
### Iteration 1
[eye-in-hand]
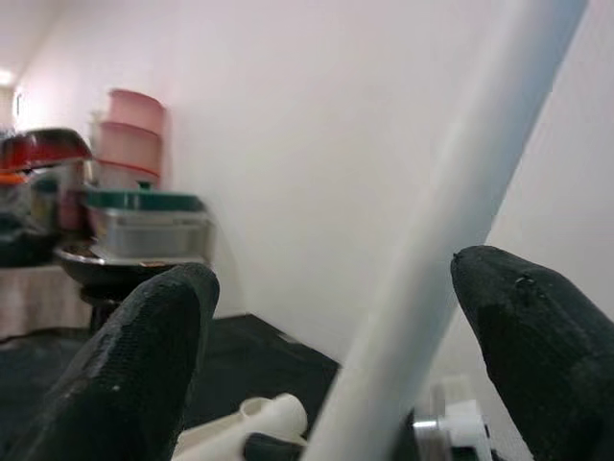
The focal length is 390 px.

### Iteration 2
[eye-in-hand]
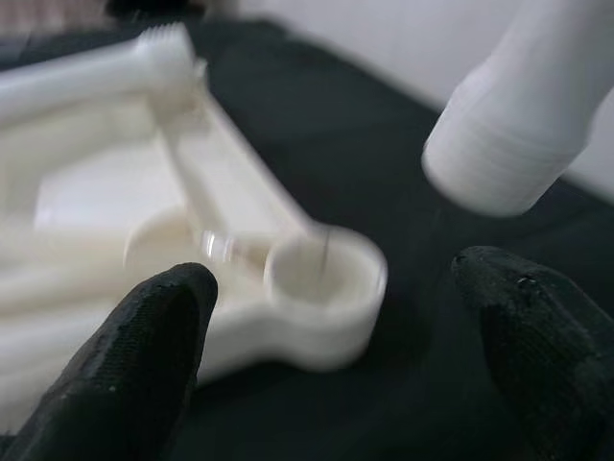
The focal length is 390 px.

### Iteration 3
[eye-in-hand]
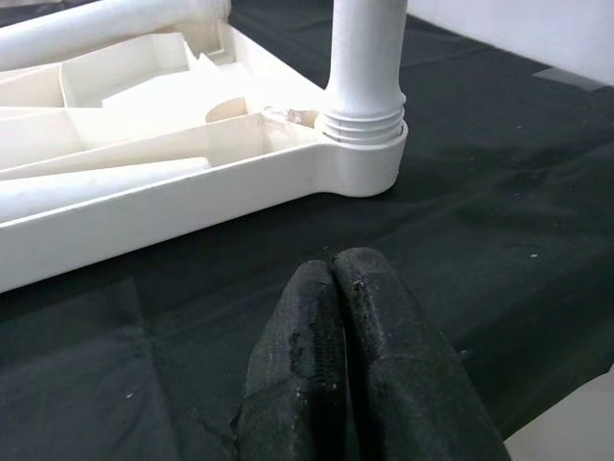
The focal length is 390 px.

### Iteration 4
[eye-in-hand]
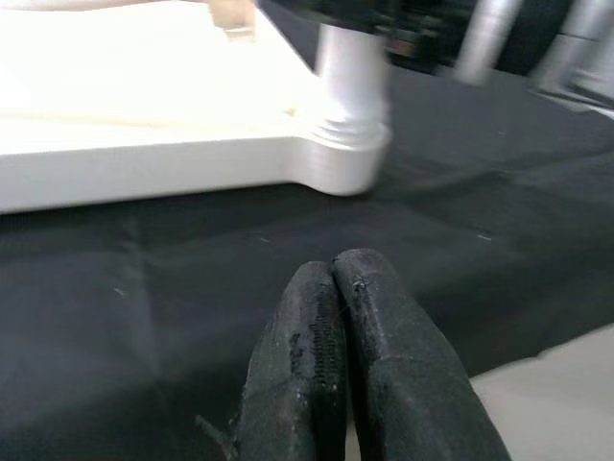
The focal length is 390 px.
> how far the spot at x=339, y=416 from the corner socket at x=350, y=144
~18.0 cm
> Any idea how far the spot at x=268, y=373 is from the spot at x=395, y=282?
~3.1 cm
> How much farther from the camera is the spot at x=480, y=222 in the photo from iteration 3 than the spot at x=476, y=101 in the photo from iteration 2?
8.5 cm
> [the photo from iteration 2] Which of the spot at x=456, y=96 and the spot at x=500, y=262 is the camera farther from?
the spot at x=456, y=96
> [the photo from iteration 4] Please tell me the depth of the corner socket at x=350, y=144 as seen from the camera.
~22.1 cm
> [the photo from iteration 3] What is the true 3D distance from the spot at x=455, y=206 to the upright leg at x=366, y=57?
~11.2 cm
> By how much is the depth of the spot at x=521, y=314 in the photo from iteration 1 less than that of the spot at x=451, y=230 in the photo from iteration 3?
16.3 cm
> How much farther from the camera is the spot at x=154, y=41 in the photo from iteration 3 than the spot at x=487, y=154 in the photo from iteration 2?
21.3 cm
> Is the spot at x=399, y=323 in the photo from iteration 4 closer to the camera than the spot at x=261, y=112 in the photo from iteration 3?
yes
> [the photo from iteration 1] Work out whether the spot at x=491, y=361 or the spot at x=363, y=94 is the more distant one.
the spot at x=363, y=94
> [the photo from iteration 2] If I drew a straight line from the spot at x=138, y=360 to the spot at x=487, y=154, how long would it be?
~14.8 cm
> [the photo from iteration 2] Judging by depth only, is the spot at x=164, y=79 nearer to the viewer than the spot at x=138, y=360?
no
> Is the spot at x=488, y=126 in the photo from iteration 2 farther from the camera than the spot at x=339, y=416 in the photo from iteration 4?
yes
